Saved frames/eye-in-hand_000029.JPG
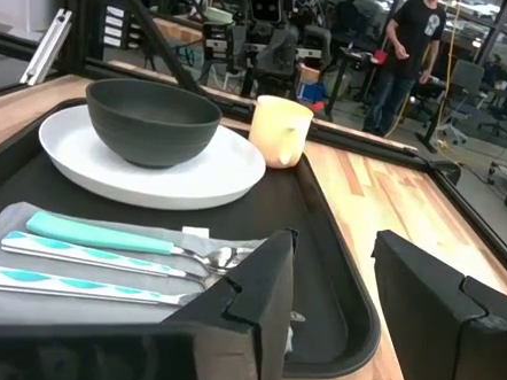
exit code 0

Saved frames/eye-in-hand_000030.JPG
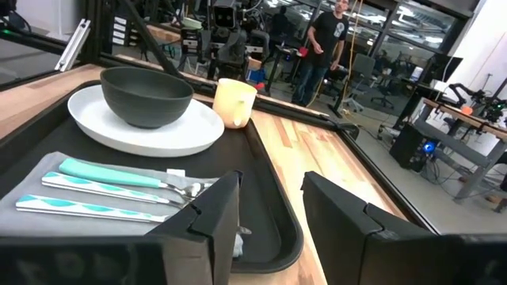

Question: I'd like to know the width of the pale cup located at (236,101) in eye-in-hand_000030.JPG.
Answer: 8.3 centimetres.

